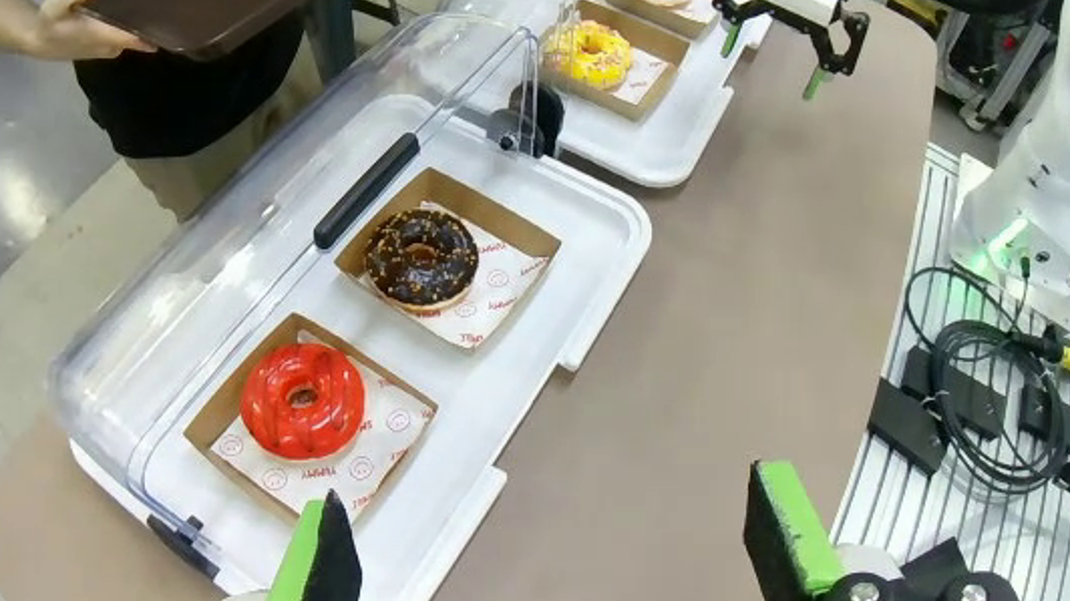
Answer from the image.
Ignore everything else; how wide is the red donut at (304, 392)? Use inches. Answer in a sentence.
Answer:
A grasp on the red donut at (304, 392) requires a jaw opening of about 3.5 in.
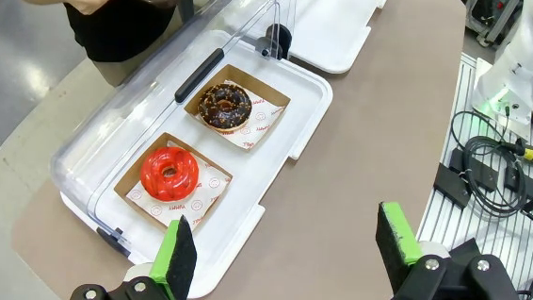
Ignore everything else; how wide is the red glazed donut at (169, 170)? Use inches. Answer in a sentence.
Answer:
A grasp on the red glazed donut at (169, 170) requires a jaw opening of about 3.6 in.
